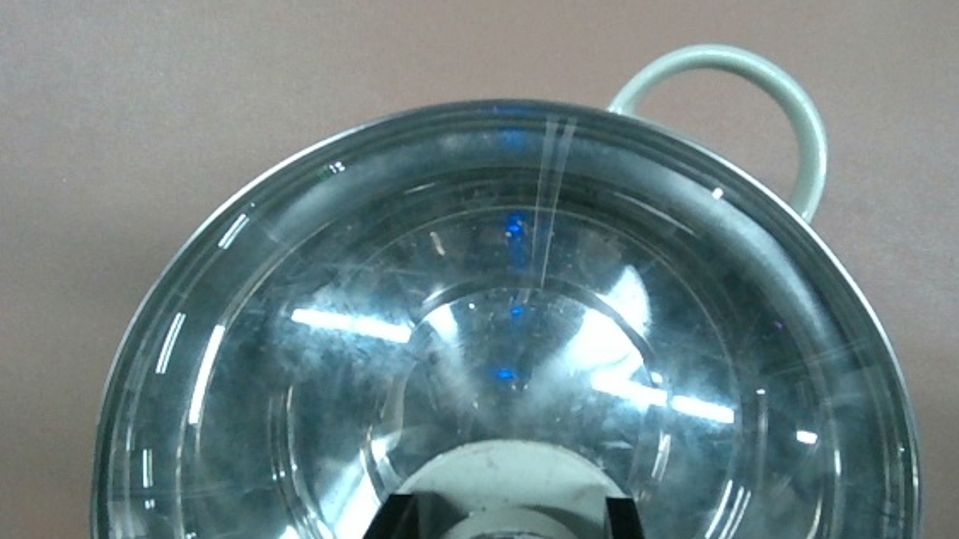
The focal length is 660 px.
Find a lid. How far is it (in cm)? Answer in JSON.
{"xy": [456, 275], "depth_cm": 20.2}
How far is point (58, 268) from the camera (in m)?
0.31
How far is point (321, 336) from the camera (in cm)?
20.3
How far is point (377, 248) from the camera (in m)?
0.20
